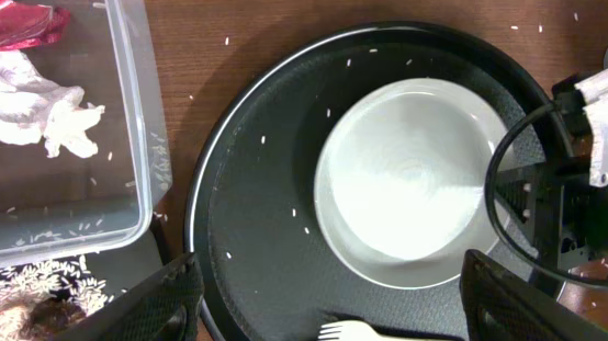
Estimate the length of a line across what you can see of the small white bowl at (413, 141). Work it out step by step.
Actual span ≈ 18.9 cm
Opposite edges: (399, 287), (416, 79)
Apparent span = √((416 - 399)² + (287 - 79)²) = 209 px
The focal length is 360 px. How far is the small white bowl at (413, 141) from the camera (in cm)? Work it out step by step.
Depth = focal length × actual span / apparent span = 360 × 18.9 / 209 = 32.6 cm
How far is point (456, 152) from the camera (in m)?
0.33
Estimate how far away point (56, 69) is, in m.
0.28
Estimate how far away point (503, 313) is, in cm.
7.4
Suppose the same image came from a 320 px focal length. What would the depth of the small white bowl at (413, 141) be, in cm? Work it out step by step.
Depth = focal length × actual span / apparent span = 320 × 18.9 / 209 = 28.9 cm
